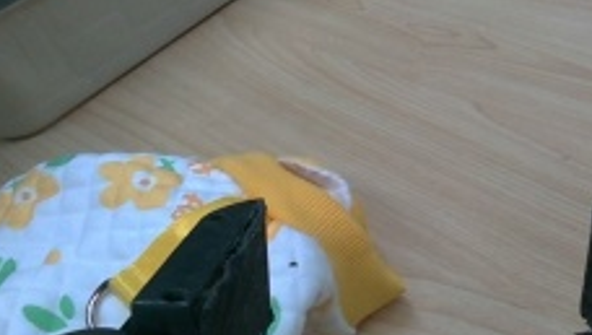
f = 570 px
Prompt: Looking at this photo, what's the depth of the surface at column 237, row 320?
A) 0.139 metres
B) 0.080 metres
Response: B)

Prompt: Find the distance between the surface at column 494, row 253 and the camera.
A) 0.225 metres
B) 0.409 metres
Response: A)

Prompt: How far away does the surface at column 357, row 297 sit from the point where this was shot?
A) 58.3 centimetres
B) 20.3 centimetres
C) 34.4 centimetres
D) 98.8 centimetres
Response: B)

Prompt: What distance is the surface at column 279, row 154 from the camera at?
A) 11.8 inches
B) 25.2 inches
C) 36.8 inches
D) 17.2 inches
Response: A)

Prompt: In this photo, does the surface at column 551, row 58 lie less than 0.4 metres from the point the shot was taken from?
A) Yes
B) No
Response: A)

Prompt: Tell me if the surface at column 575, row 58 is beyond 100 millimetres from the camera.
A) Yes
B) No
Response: A)

